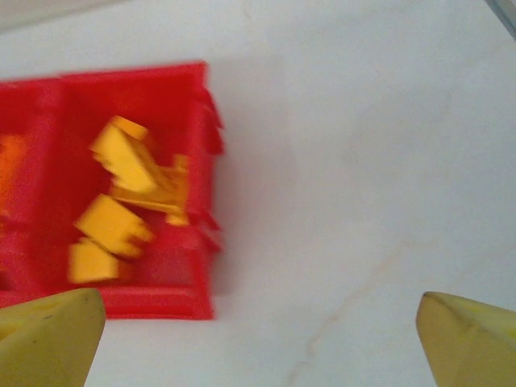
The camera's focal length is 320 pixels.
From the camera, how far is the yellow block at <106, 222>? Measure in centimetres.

23.6

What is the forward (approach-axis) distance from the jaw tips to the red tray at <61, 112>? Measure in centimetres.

16.4

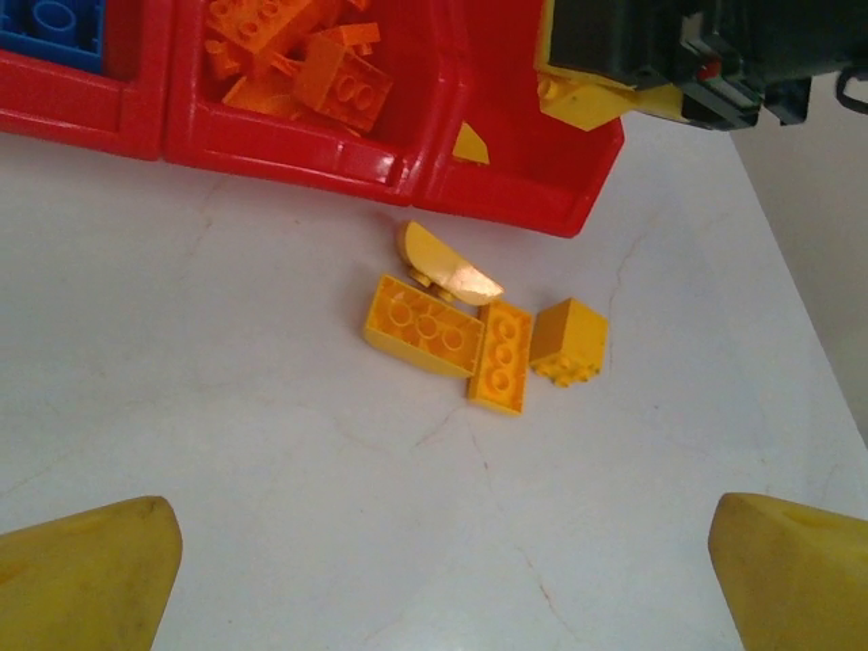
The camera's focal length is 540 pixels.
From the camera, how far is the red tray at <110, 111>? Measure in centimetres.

20.6

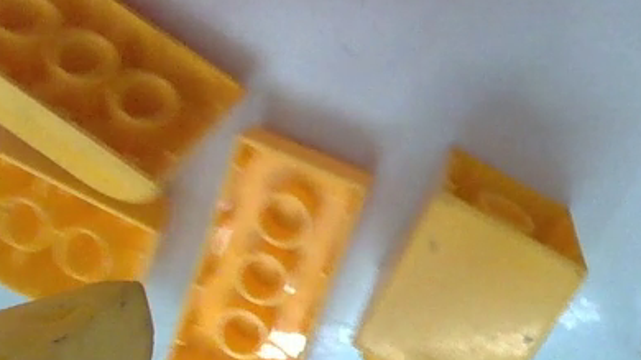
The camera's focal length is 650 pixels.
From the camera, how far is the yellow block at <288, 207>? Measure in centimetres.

15.0

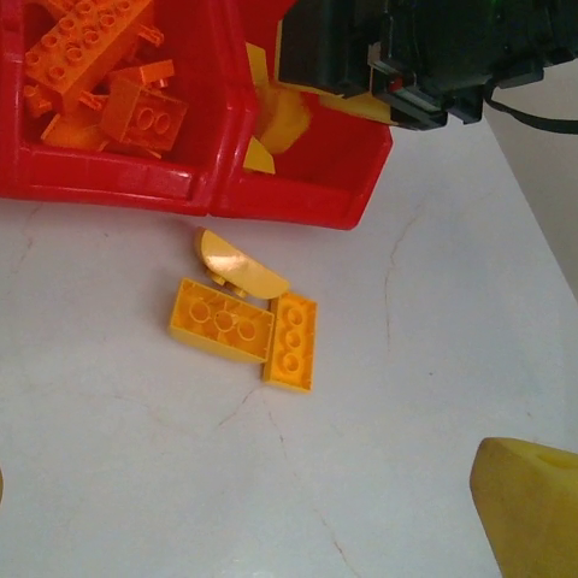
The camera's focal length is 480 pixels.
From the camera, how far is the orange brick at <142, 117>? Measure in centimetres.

27.5

